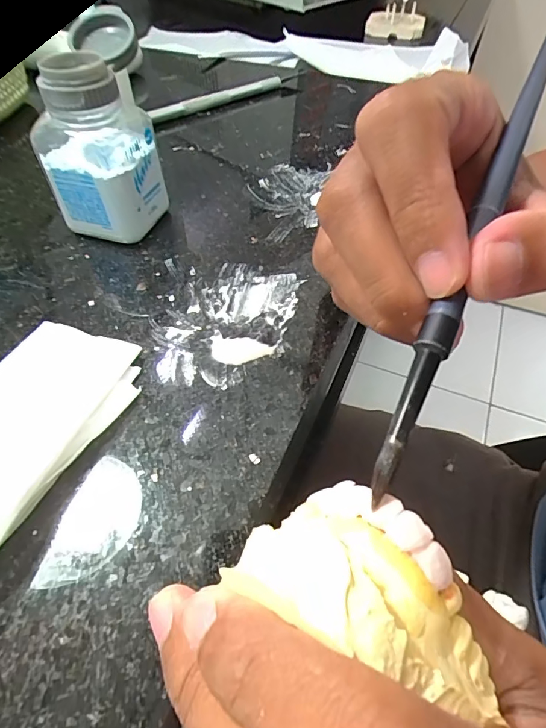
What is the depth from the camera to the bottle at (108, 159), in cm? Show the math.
Edge pixels: (55, 54), (140, 241)
True span across the view ≈ 9.2 cm
Span in the image = √((140 - 55)² + (241 - 54)²) = 205 px
Focal length ≈ 420 px
Depth = focal length × true span / span in the image = 420 × 9.2 / 205 = 18.8 cm
